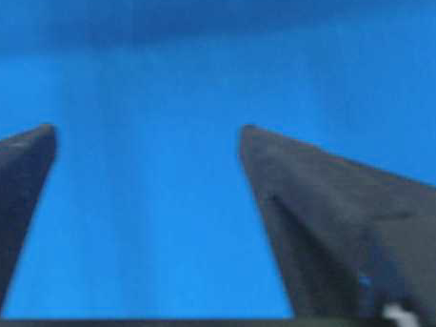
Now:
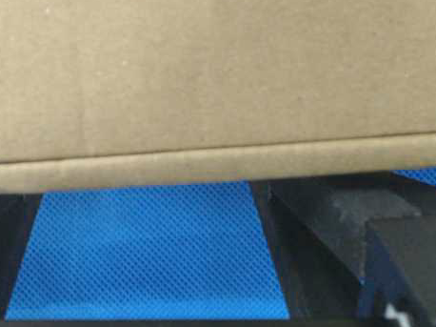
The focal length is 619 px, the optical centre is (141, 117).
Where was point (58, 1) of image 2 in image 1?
out of view
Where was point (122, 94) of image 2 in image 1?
out of view
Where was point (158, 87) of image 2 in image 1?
out of view
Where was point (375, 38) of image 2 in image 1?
out of view
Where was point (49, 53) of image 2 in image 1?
out of view
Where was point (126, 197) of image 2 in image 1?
out of view
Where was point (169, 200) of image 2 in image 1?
out of view
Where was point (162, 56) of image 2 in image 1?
out of view
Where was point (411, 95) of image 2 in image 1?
out of view
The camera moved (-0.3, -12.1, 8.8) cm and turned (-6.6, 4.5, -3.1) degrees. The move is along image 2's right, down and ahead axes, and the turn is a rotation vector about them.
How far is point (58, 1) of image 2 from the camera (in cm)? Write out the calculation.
In image 1: out of view, so can't triangulate
Depth ≈ 8.0 cm
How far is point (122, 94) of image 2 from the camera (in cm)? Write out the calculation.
In image 1: out of view, so can't triangulate
Depth ≈ 8.8 cm
